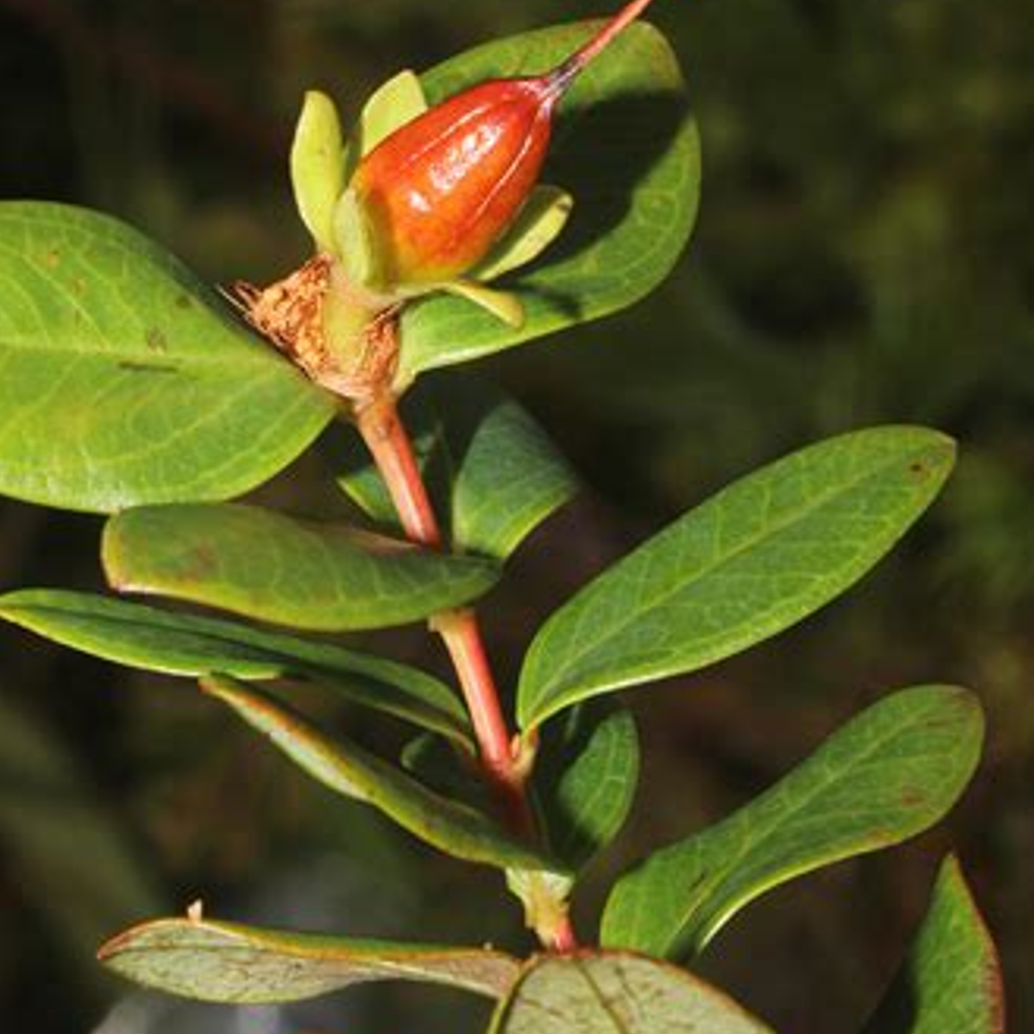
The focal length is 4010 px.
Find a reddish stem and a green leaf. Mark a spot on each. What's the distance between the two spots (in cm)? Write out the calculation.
Reddish stem: pixel (460, 639), depth: about 23.9 cm
Green leaf: pixel (45, 356), depth: about 23.4 cm
Offset in the image plane: about 2.9 cm
Depth offset = 23.9 - 23.4 = 0.5 cm
Straight-line distance = sqrt(offset in the image plane^2 + depth offset^2) = sqrt(2.9^2 + 0.5^2) = 2.9 cm
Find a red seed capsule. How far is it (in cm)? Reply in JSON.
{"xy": [479, 155], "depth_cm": 22.3}
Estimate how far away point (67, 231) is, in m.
0.233
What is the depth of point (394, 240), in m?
0.227
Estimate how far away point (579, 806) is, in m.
0.246
